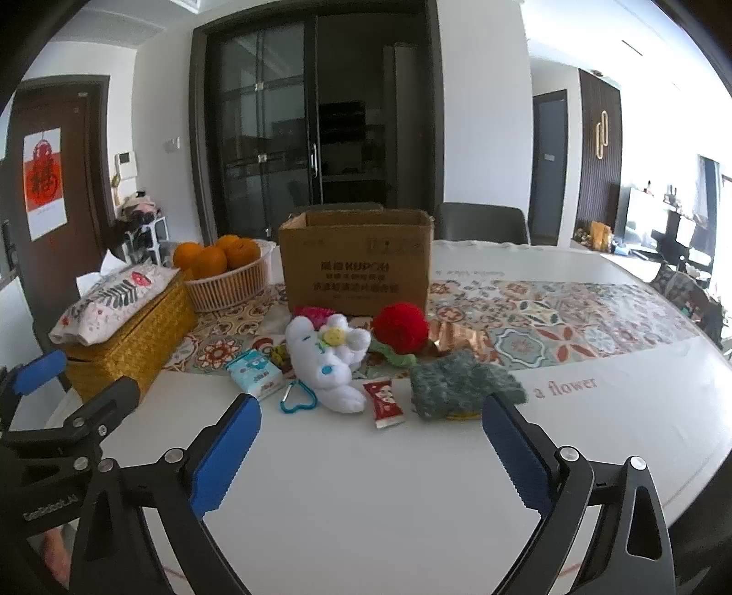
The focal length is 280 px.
I need to know if point column 518, row 105 is closer than 3000 millimetres to the camera.
yep
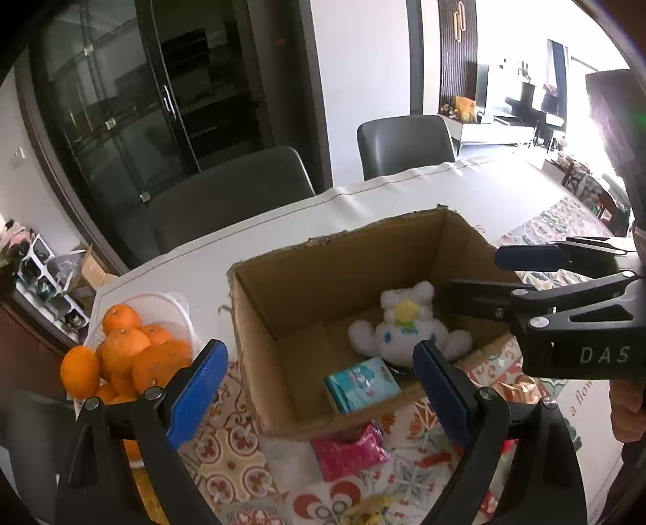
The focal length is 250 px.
I need to know if point column 164, row 407 is closer than 50 millimetres to the camera.
nope
